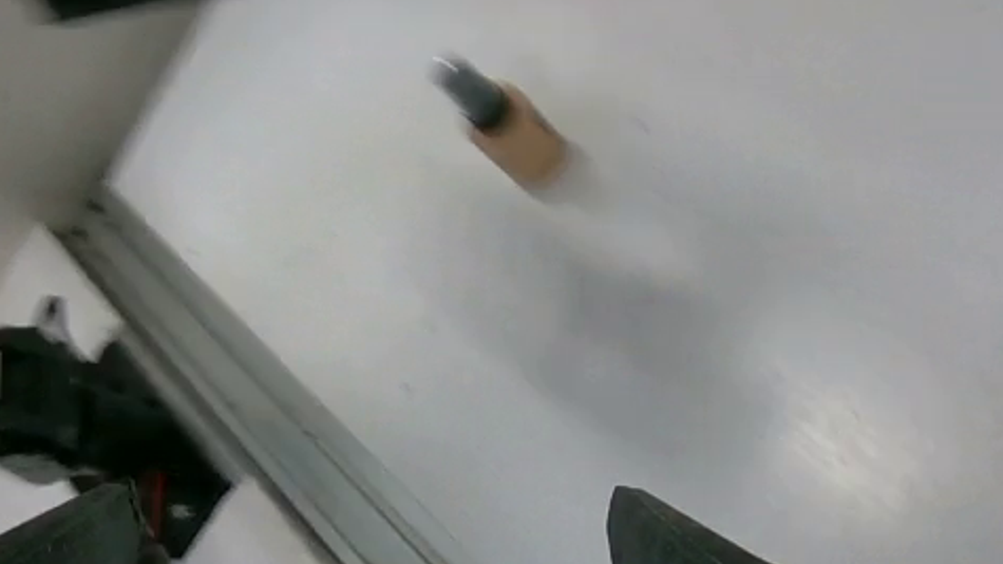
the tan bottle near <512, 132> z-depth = 43.1 cm
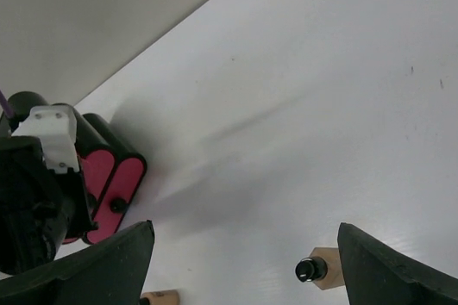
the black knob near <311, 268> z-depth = 31.3 cm
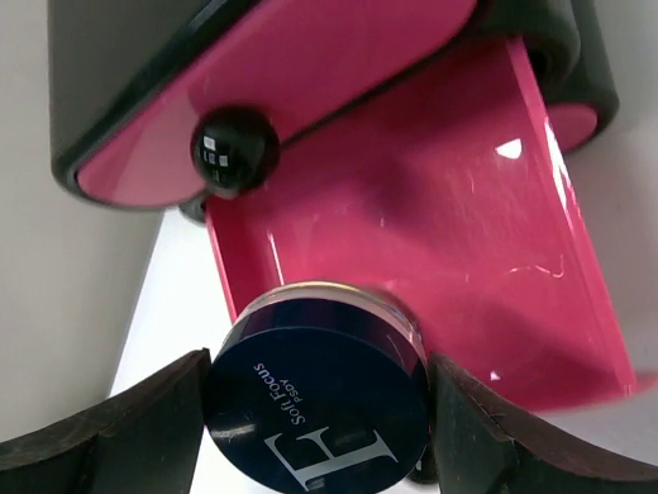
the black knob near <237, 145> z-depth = 16.0 cm
